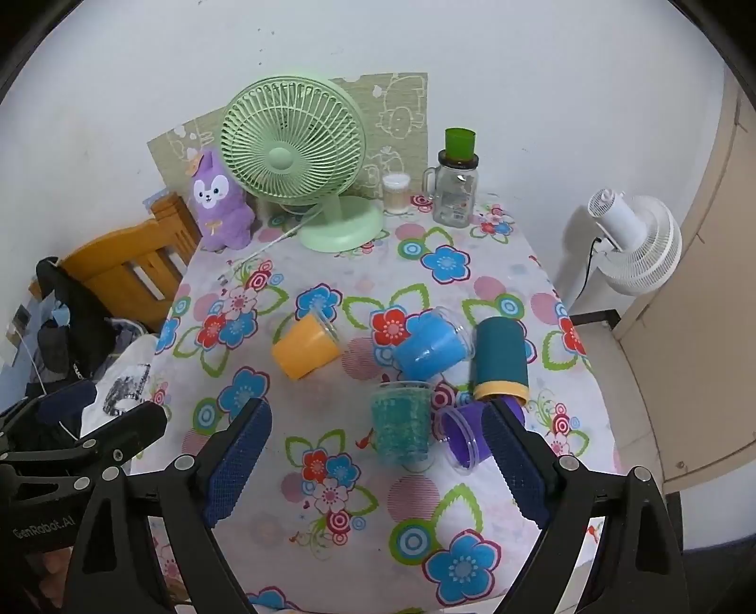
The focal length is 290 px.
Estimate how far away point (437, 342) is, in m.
0.321
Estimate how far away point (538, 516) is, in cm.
6.0
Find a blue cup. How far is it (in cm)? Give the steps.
Position in the image: (439, 344)
Edges: (396, 362), (464, 327)
Span in pixels = sqrt((464 - 396)^2 + (362 - 327)^2) = 76 px
Actual span ≈ 8.7 cm
Depth = focal length * actual span / span in pixels = 290 * 8.7 / 76 = 33.2 cm
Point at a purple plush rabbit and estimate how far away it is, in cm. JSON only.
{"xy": [224, 216], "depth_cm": 49.7}
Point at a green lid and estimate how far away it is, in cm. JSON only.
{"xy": [460, 139], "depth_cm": 39.2}
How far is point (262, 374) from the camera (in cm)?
38.5
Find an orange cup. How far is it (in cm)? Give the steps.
Position in the image: (308, 346)
Edges: (291, 327), (321, 365)
Span in pixels = sqrt((321 - 291)^2 + (365 - 327)^2) = 48 px
Actual span ≈ 6.1 cm
Depth = focal length * actual span / span in pixels = 290 * 6.1 / 48 = 36.9 cm
